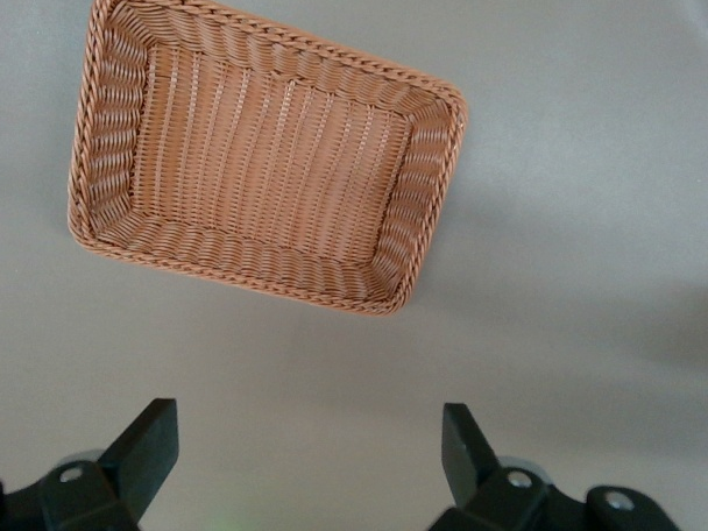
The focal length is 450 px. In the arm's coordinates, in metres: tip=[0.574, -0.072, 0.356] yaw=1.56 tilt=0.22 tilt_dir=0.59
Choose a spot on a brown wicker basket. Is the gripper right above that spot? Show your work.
Brown wicker basket: at (259, 155)
Spot straight below the gripper: (289, 230)
Gap right in the picture ~ -0.028 m
Gap up in the picture ~ 0.083 m
Picture right, in the arm's axes = (cos(yaw), sin(yaw)) = (cos(1.56), sin(1.56)) = (0.011, 1.000)
Picture up, in the arm's axes = (-sin(yaw), cos(yaw)) = (-1.000, 0.011)
Move = gap right * picture right + gap up * picture up = -0.028 * (0.011, 1.000) + 0.083 * (-1.000, 0.011) = (-0.083, -0.027) m
New position = tip + move = (0.574, -0.072) + (-0.083, -0.027) = (0.491, -0.099) m
Distance to move = sqrt((-0.083)**2 + (-0.027)**2) = 0.087 m
Lined up (within 0.02 m)? 0.087 >= 0.02, so no
